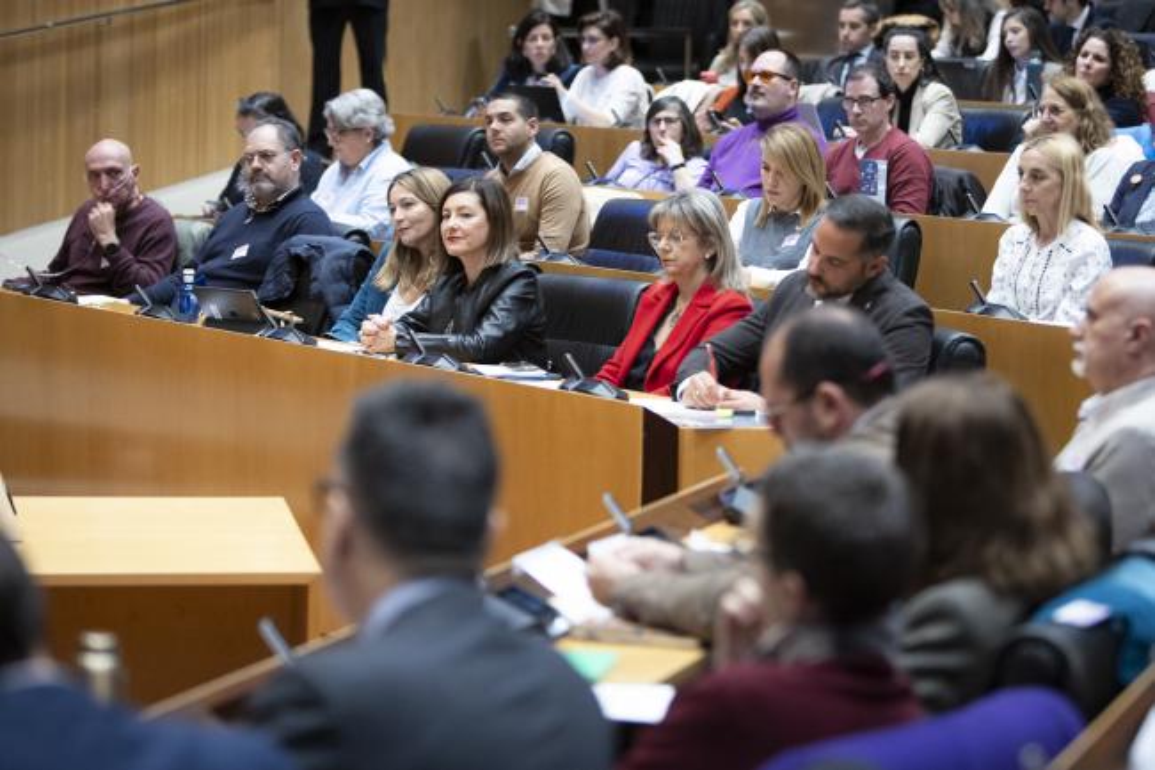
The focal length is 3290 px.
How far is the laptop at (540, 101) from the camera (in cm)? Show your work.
Endpoints: (515, 85), (563, 122)
Real size: about 31.1 cm
Apparent size = sqrt((563 - 515)^2 + (122 - 85)^2) = 61 px
Depth = focal length * real size / apparent size = 3290 * 31.1 / 61 = 1677.4 cm
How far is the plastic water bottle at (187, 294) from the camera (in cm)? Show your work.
Endpoints: (187, 267), (187, 321)
Real size: about 17.7 cm
Apparent size = 321 - 267 = 54 px
Depth = focal length * real size / apparent size = 3290 * 17.7 / 54 = 1078.4 cm
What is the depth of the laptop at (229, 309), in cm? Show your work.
Endpoints: (198, 316), (272, 323)
Real size: about 21.3 cm
Apparent size = sqrt((272 - 198)^2 + (323 - 316)^2) = 74 px
Depth = focal length * real size / apparent size = 3290 * 21.3 / 74 = 947.0 cm
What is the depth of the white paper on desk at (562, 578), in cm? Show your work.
Endpoints: (531, 548), (608, 621)
Real size: about 15.5 cm
Apparent size = sqrt((608 - 531)^2 + (621 - 548)^2) = 106 px
Depth = focal length * real size / apparent size = 3290 * 15.5 / 106 = 481.1 cm
